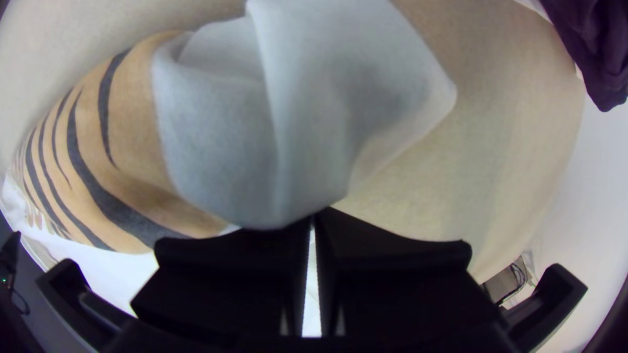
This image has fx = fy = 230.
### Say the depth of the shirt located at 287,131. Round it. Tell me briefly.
From the viewpoint of this photo, the shirt located at 287,131 is 3 inches away.

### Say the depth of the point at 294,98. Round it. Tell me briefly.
From the viewpoint of this photo, the point at 294,98 is 3 inches away.

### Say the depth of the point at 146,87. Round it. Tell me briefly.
From the viewpoint of this photo, the point at 146,87 is 3 inches away.

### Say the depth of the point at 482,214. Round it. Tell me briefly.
From the viewpoint of this photo, the point at 482,214 is 6 inches away.

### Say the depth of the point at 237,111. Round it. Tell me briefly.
From the viewpoint of this photo, the point at 237,111 is 3 inches away.

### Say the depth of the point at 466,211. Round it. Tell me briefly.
From the viewpoint of this photo, the point at 466,211 is 6 inches away.

